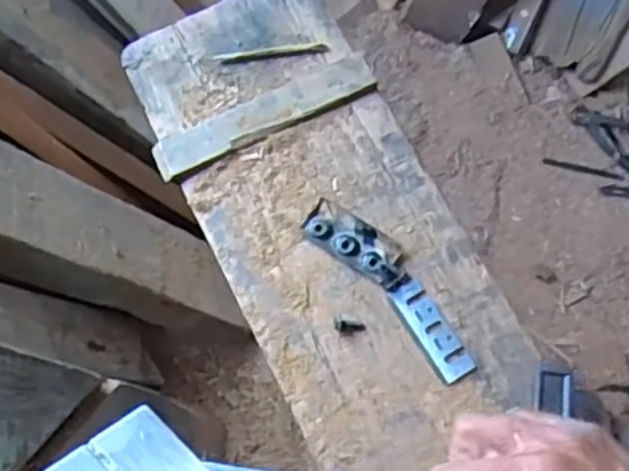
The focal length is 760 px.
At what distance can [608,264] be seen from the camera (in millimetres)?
1219

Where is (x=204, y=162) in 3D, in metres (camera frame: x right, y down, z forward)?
(-0.092, -0.061, 0.640)

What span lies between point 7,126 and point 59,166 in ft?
0.265

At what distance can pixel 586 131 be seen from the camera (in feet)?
4.187

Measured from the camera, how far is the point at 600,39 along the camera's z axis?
1205mm

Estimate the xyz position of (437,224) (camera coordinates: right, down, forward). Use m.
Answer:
(0.099, -0.009, 0.615)

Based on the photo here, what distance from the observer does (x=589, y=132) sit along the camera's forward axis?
4.192 ft

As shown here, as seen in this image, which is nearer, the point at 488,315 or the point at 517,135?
the point at 488,315

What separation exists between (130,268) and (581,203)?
0.738 metres

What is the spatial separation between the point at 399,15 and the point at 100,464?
1.060 m

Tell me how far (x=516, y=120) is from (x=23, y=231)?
0.813 meters

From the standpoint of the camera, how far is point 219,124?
652 millimetres

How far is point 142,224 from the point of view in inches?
38.49

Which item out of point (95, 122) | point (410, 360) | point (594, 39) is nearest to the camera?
point (410, 360)

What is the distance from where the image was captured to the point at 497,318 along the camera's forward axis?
58.4 centimetres

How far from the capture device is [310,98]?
65.4 cm

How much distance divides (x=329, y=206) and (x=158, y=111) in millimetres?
179

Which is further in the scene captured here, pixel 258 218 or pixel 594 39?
pixel 594 39

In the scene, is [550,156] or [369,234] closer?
[369,234]

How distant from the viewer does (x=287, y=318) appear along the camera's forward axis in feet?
1.954

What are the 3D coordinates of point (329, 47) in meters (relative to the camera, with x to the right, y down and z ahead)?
(0.013, -0.165, 0.670)

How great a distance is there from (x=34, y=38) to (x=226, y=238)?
0.446 meters

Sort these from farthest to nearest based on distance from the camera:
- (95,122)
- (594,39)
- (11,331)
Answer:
(594,39) > (95,122) > (11,331)
